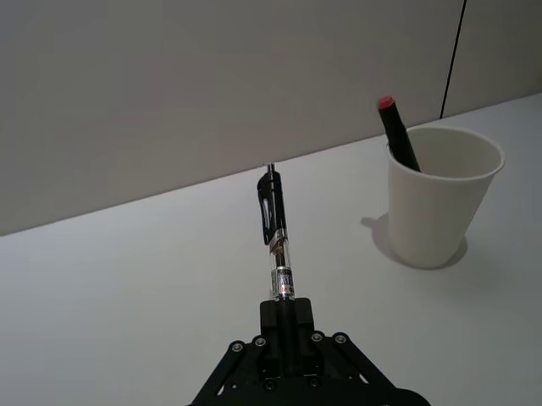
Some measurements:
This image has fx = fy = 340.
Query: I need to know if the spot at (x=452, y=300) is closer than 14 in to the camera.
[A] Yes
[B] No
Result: [A] Yes
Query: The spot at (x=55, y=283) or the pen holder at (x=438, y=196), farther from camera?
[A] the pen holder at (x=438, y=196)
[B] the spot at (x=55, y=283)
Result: [B] the spot at (x=55, y=283)
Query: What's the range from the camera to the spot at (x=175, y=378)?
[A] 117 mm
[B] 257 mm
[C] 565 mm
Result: [B] 257 mm
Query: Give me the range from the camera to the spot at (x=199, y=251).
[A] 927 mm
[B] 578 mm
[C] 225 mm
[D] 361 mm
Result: [D] 361 mm
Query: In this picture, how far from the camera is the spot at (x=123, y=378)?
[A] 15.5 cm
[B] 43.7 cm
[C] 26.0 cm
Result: [C] 26.0 cm
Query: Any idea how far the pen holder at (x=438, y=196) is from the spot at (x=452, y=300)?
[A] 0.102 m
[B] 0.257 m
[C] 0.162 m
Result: [A] 0.102 m
